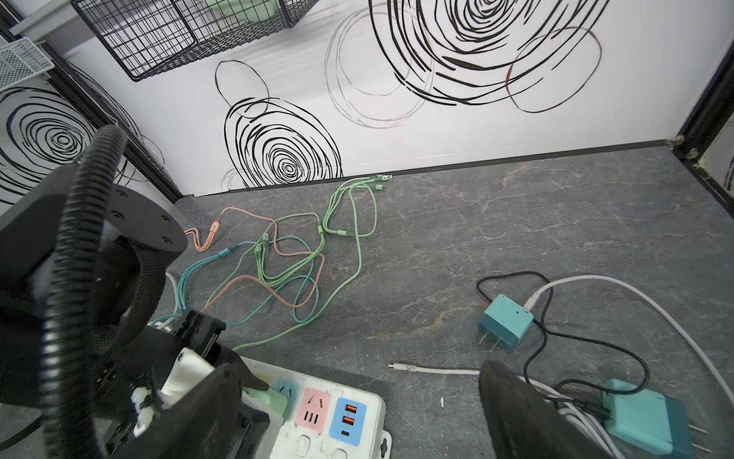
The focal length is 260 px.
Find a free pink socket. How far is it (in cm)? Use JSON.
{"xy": [314, 405], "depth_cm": 28.5}
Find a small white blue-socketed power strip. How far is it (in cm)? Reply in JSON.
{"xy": [335, 415], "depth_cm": 27.3}
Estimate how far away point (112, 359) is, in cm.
16.1
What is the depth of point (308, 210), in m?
0.562
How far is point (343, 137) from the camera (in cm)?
57.7
